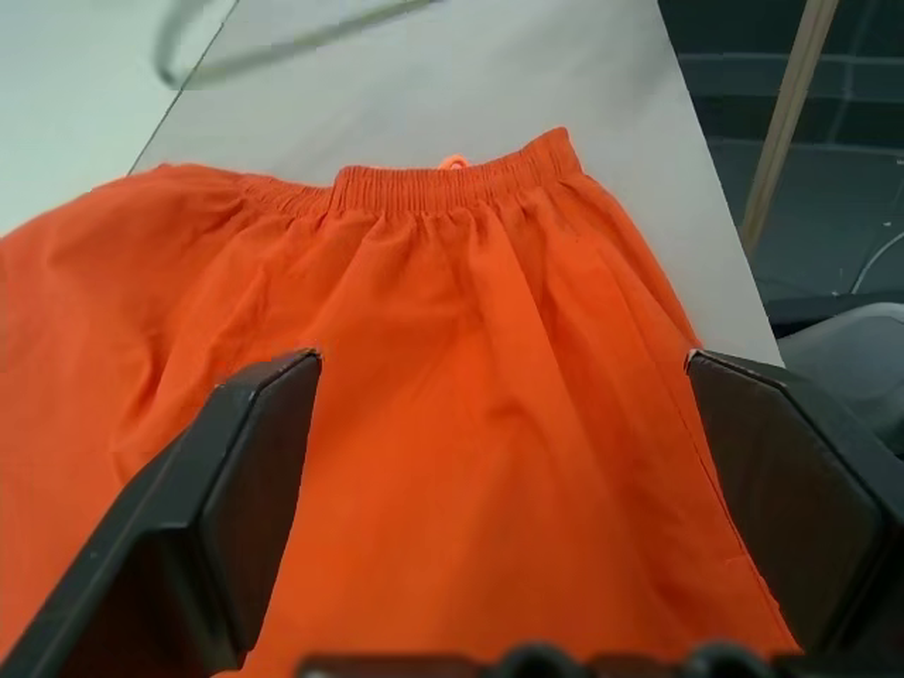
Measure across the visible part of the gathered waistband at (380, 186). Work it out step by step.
True size ≈ 15.6 cm
Endpoints: (268, 204), (577, 157)
Size in the image = √((577 − 268)² + (204 − 157)²) = 313 px
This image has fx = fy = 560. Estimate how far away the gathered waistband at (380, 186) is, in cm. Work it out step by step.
Distance = focal length × true size ÷ size in the image = 560 × 15.6 ÷ 313 = 27.9 cm
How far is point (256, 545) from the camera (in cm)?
7.1
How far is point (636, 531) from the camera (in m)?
0.171
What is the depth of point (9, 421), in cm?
22.3
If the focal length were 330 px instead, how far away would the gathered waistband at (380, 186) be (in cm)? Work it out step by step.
Distance = focal length × true size ÷ size in the image = 330 × 15.6 ÷ 313 = 16.4 cm
